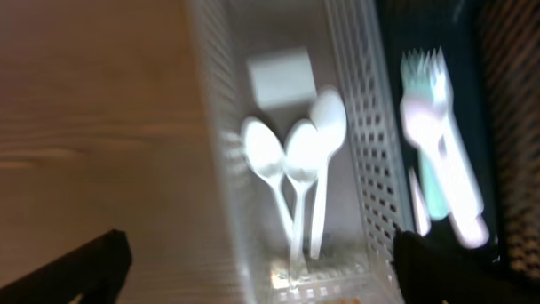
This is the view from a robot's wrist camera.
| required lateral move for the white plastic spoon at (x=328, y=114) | Right |
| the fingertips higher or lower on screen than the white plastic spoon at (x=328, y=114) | Lower |
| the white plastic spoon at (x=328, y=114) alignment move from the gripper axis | Right: 6.9 cm, down: 2.6 cm |
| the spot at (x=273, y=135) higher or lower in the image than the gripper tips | Higher |
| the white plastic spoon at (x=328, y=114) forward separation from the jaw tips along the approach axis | 19.8 cm |
